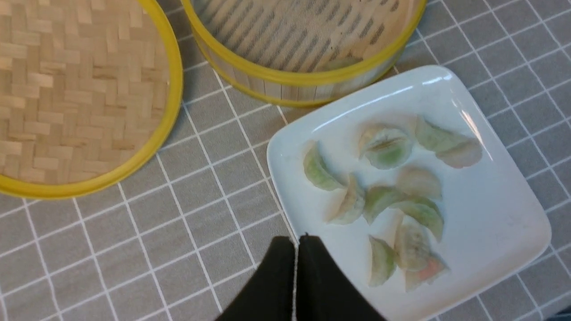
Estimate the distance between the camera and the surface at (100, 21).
427mm.
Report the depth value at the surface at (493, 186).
421mm.
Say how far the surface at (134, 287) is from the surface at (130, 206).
81mm.
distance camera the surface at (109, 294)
397mm.
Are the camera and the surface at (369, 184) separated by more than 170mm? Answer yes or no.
Yes.
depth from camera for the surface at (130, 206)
419mm.
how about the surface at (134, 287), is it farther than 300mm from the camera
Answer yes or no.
Yes.
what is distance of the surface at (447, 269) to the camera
402mm.
